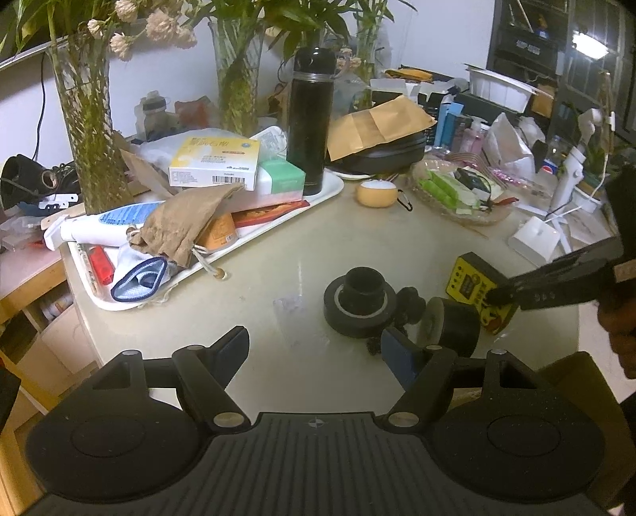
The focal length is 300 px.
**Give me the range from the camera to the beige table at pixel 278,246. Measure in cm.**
37.8 centimeters

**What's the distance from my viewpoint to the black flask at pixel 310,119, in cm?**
40.4 centimeters

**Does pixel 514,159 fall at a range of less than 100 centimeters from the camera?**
Yep

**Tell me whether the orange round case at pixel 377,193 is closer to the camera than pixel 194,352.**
Nope

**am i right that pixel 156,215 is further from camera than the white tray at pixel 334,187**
Nope

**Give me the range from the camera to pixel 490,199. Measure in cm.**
51.3 centimeters

